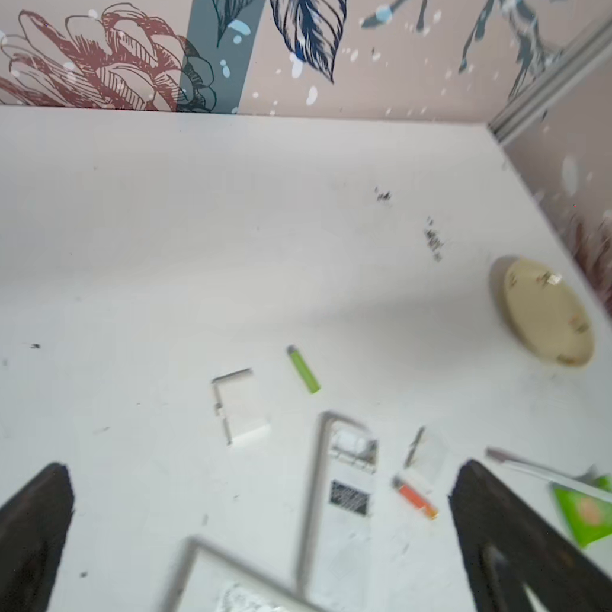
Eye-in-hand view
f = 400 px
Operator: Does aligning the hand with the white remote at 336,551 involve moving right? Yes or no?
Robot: yes
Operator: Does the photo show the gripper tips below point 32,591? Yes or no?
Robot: No.
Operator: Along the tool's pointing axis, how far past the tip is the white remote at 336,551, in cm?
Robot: Projected onto the approach axis, the distance from the fingertips to the white remote at 336,551 comes to 12.7 cm.
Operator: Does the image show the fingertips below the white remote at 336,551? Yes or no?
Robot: No.
